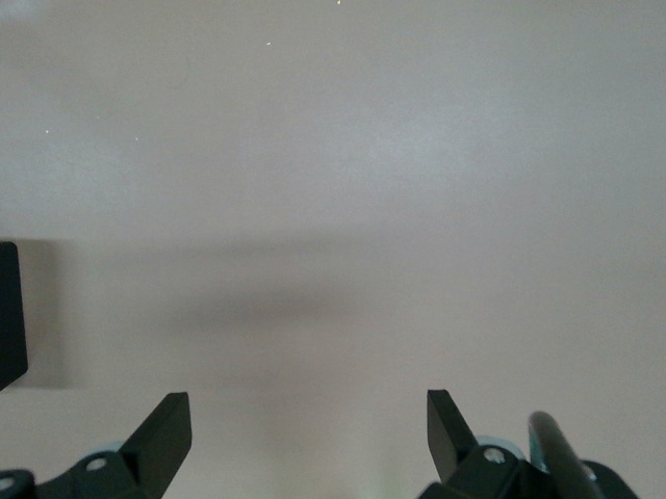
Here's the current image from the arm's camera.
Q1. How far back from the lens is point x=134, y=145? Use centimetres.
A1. Estimated at 61 centimeters.

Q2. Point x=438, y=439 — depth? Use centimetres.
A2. Roughly 14 centimeters.

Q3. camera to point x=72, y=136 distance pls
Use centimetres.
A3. Approximately 61 centimeters.

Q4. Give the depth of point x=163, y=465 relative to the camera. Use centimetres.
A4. Estimated at 13 centimeters.

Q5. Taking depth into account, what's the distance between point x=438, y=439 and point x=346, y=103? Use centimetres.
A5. Best guess: 53 centimeters.

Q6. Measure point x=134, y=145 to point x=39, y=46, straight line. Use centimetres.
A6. That's roughly 20 centimeters.

